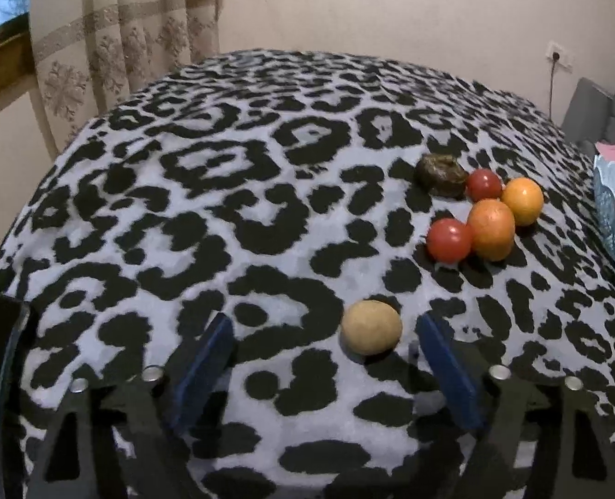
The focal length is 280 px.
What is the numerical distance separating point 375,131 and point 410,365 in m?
0.207

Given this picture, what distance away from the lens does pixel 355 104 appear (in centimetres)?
27.0

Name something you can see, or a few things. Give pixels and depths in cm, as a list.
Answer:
- tan fruit (371, 327): 11.4 cm

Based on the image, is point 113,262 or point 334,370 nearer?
point 334,370

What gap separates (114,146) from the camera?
0.703 ft

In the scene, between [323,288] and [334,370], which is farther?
[323,288]

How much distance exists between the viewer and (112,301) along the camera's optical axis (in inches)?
5.16

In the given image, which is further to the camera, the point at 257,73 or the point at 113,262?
the point at 257,73

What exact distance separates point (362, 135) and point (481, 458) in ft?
0.817

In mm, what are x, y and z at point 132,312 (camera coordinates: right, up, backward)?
(-94, -34, -129)

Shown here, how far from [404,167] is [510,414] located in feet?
0.662

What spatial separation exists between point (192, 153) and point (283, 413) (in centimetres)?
20.2

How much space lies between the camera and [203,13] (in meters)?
0.790

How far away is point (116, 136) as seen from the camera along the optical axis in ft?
0.730

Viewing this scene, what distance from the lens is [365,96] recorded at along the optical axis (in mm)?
291

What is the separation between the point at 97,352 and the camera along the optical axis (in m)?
0.110

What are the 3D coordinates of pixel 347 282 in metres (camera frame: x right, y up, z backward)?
(0.021, -0.017, -0.150)

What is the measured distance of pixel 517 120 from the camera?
321 mm
